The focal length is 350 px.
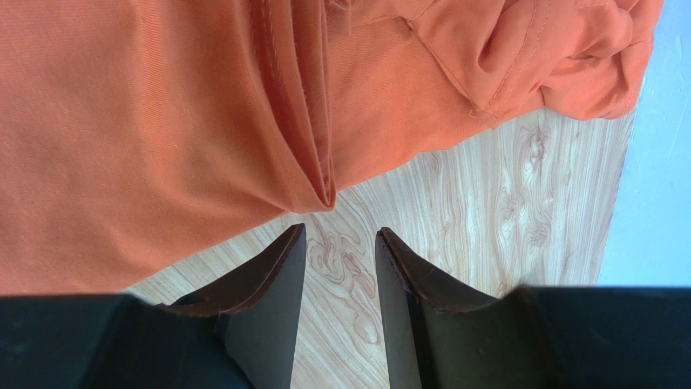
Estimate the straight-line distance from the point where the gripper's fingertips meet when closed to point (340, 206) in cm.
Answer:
5.0

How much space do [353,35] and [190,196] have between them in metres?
0.099

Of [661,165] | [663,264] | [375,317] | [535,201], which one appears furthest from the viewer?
[663,264]

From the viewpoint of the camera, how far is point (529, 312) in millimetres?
34

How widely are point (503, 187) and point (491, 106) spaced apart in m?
0.116

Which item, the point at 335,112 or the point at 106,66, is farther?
the point at 335,112

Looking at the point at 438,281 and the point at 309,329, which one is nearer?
the point at 438,281

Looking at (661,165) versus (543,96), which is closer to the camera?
(543,96)

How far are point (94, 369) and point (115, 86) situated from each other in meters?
0.095

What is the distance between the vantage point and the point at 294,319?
0.117m

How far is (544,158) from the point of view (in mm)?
292

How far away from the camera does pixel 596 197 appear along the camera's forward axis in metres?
0.389

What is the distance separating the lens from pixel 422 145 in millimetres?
198

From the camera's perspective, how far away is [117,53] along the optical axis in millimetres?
97

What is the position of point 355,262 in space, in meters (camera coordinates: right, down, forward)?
(0.009, 0.044, 0.225)

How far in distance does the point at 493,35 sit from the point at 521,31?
0.61 inches

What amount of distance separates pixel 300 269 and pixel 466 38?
132 mm

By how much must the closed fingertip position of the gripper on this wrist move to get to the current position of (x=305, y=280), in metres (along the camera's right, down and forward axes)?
(-0.021, 0.035, 0.059)

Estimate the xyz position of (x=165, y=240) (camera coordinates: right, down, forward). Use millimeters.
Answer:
(-68, 18, 135)

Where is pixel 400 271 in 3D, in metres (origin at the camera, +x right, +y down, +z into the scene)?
(0.016, 0.021, 0.094)

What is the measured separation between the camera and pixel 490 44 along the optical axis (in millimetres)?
174

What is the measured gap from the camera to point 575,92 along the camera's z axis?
22.7 centimetres

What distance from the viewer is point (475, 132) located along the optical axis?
0.219m

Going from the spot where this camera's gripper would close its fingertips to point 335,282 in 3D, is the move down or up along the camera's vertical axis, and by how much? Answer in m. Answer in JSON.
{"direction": "down", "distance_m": 0.040}

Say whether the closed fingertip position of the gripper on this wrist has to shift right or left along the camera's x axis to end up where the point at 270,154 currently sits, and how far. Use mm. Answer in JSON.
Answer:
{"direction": "left", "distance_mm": 27}

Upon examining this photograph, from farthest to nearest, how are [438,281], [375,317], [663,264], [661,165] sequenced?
[663,264] → [661,165] → [375,317] → [438,281]

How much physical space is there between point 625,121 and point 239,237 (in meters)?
0.388
